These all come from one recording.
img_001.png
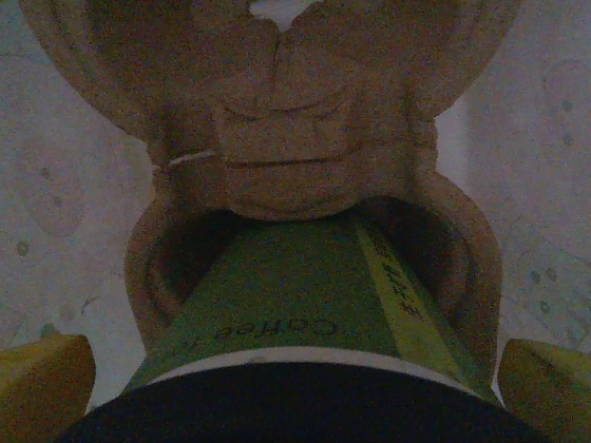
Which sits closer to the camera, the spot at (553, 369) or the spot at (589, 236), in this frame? spot at (553, 369)
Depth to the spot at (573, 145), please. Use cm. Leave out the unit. 15.2
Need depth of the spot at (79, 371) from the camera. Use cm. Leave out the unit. 9.1
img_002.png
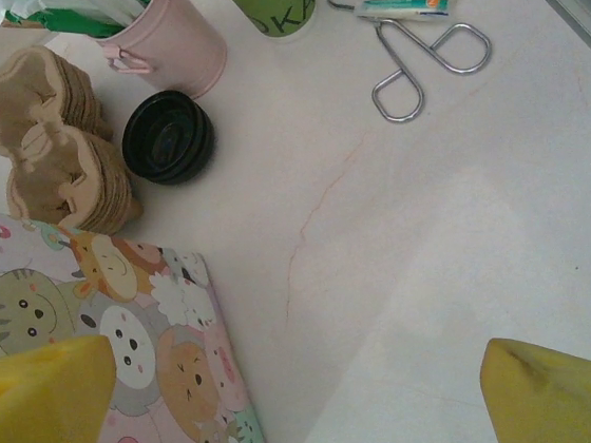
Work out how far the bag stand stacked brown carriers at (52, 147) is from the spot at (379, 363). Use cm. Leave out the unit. 35.3
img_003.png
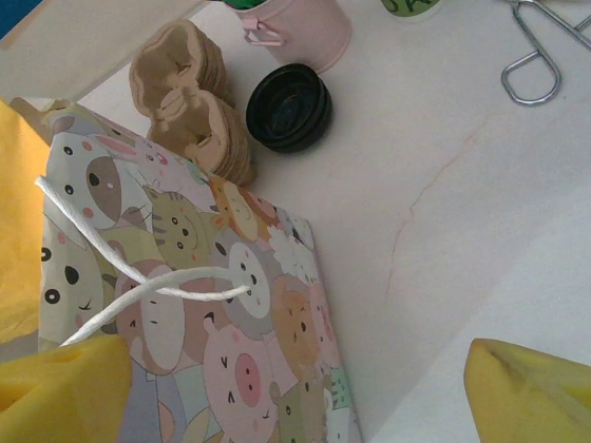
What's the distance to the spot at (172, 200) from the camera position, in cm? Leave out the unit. 23.4
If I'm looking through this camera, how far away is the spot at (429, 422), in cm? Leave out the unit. 31.8
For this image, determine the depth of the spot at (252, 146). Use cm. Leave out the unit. 47.9
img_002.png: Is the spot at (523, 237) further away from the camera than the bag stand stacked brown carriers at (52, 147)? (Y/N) N
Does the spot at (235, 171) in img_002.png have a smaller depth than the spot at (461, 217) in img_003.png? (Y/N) N
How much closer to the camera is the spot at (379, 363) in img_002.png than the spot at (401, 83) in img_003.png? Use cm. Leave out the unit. 8.2
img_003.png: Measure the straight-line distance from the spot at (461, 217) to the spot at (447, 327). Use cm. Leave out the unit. 9.0
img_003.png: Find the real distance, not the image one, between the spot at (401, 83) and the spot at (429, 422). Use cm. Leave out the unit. 30.2
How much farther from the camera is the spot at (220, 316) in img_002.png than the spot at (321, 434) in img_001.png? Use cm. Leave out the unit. 31.5
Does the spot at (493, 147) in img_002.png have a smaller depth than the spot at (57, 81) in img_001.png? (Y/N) N
